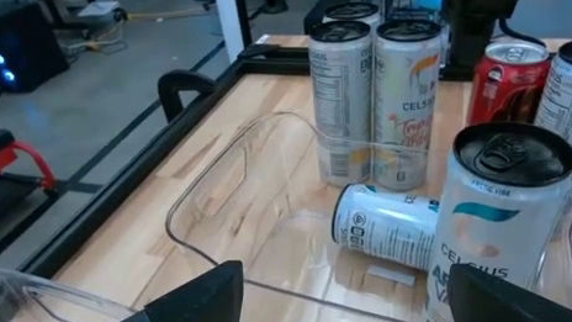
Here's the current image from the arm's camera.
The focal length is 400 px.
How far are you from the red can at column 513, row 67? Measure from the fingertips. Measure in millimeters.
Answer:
330
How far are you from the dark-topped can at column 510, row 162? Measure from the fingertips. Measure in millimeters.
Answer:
117
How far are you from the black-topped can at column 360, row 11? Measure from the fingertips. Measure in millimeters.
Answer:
354
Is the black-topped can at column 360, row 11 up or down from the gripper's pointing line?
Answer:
up
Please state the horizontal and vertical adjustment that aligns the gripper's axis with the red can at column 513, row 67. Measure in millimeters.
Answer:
168 right, then 57 up
